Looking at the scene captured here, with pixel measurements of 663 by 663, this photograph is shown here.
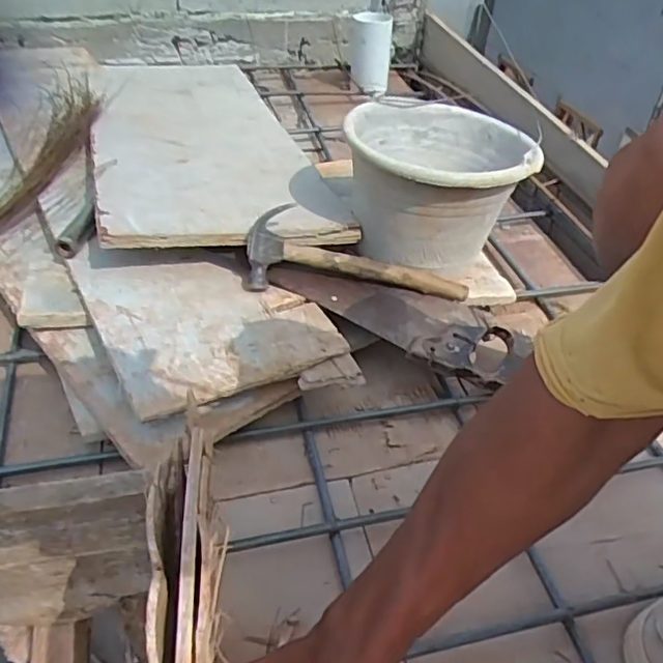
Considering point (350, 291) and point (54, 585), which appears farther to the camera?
point (350, 291)

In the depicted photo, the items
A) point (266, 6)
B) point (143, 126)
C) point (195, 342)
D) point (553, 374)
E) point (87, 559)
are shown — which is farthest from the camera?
point (266, 6)

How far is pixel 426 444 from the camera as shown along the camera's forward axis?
0.646 meters

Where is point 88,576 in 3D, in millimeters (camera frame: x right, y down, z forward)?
(-213, 215, 525)

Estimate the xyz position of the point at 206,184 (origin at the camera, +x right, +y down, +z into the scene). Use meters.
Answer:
(-0.160, -0.188, 0.766)

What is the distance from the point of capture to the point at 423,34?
168.8 cm

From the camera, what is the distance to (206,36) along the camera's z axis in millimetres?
1509

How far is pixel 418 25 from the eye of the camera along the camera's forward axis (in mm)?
1704

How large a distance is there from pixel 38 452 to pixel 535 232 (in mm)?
812

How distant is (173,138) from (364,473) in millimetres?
602

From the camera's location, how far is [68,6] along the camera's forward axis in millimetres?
1407

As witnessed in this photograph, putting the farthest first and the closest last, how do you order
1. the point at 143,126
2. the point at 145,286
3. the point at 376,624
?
the point at 143,126 > the point at 145,286 > the point at 376,624

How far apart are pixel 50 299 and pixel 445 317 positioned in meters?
0.448

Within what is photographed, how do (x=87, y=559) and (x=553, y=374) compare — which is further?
(x=87, y=559)

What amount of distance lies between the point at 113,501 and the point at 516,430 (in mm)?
314

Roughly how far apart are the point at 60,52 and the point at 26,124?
52.4cm

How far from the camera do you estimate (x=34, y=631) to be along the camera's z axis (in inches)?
21.95

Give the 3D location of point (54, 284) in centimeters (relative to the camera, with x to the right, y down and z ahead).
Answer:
(-31.4, -5.3, 67.8)

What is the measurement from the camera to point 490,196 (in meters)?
0.679

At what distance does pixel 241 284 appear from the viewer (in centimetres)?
68.8

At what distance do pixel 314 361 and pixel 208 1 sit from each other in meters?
1.259

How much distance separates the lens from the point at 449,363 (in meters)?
0.663

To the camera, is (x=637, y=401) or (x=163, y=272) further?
(x=163, y=272)
